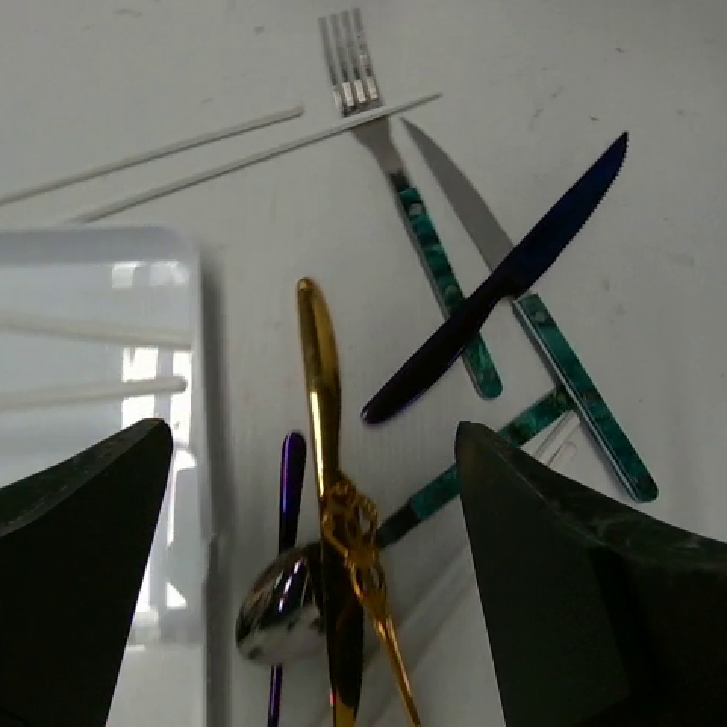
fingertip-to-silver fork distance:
11 in
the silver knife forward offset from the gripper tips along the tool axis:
7 in
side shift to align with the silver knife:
Right: 3 in
